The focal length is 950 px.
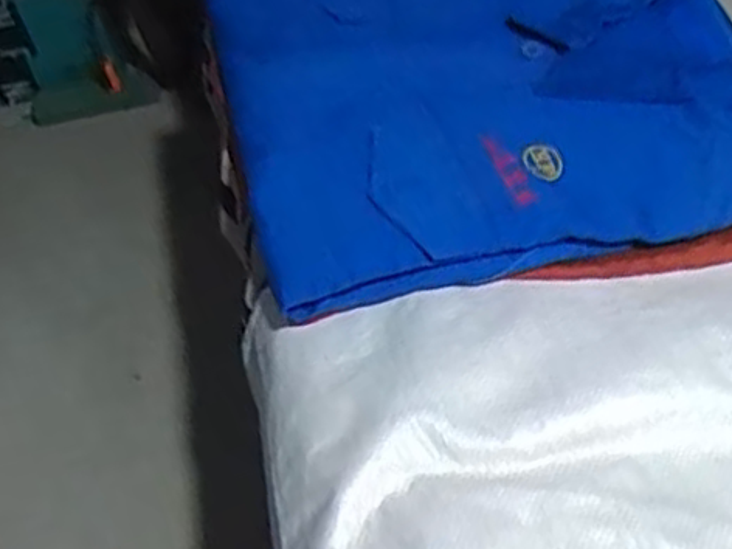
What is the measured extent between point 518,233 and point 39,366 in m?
0.766

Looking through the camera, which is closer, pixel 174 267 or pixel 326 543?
pixel 326 543

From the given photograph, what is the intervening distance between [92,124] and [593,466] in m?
1.001

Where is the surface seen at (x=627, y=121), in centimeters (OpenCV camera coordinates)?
(16.6, -9.7, 59.5)

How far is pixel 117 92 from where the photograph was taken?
1.255 meters

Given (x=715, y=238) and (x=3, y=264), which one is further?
(x=3, y=264)

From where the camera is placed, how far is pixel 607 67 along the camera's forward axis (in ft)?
2.087

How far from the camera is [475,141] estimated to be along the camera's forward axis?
56.8 cm

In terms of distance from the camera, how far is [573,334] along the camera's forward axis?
1.683ft

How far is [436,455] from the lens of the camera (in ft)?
1.551

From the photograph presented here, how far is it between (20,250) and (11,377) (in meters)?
0.179

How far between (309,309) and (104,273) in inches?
27.80

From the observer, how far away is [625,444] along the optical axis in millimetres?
473

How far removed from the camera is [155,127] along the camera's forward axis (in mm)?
1258

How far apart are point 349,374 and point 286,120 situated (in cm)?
18.4

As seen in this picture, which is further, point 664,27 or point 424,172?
point 664,27

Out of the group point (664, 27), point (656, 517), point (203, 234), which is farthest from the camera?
point (203, 234)

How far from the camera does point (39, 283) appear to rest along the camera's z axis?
1.197 meters

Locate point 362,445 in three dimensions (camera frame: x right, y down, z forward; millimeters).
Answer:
(-2, 85, 478)

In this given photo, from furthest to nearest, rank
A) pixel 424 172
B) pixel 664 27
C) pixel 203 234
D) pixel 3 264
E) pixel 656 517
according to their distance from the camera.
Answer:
pixel 3 264 > pixel 203 234 > pixel 664 27 > pixel 424 172 > pixel 656 517

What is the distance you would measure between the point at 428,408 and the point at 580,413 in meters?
0.078

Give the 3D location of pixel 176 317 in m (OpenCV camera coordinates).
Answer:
(-0.221, 0.049, 1.122)

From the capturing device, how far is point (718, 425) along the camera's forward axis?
47.5 cm
